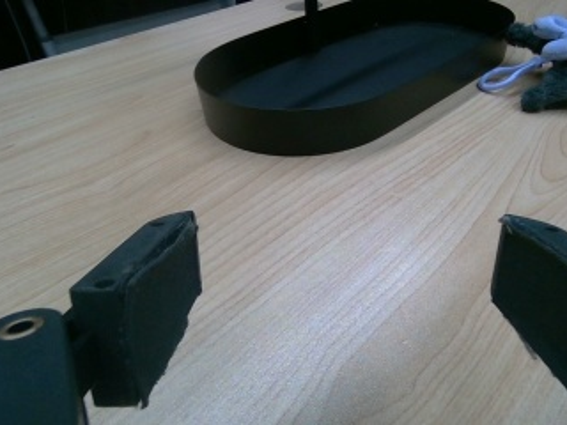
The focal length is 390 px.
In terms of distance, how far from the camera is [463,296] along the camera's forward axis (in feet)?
0.488

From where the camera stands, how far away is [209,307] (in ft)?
0.523

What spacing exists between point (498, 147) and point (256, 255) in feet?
0.521

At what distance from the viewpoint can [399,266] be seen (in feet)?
0.538

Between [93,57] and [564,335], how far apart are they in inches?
18.22

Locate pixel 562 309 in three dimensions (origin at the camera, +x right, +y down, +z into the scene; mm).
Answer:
(51, 18, 67)

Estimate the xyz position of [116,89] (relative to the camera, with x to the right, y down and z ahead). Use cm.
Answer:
(-14.4, -10.6, 34.1)

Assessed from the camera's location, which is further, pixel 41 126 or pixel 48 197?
pixel 41 126

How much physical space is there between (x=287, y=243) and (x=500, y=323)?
0.094m

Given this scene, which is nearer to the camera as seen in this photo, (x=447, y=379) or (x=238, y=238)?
(x=447, y=379)

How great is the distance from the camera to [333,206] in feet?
0.648

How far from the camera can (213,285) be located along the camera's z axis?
0.549 ft

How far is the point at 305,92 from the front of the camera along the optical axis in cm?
29.5

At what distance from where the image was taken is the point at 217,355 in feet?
0.470

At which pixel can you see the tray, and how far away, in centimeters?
(323, 124), 22.1 centimeters

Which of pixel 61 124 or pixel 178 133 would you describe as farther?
pixel 61 124

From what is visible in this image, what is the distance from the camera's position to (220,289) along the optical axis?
166 millimetres

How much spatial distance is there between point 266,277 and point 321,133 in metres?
0.098
